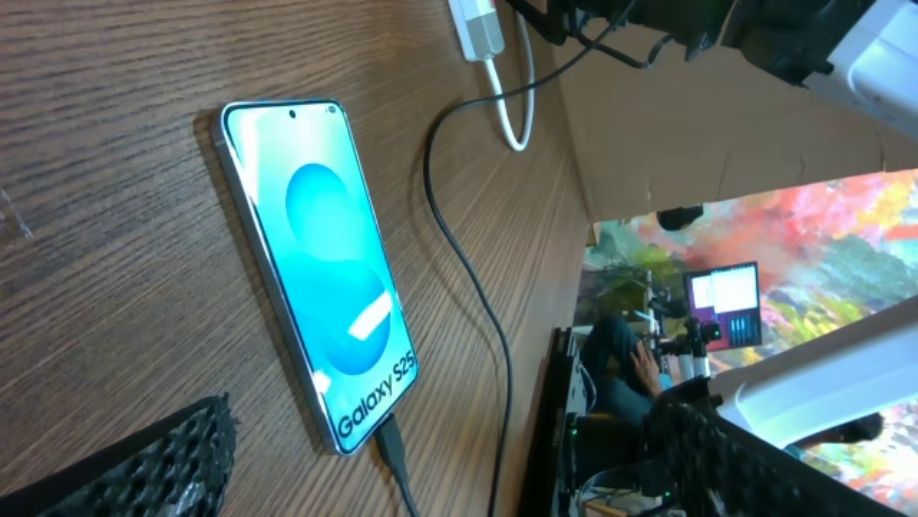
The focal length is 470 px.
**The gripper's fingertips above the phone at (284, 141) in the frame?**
no

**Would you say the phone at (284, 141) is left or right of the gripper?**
left

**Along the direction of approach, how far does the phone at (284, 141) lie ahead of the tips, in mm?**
112

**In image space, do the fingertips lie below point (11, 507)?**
no

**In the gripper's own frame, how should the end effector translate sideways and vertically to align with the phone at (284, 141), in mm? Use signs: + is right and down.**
-68, -34

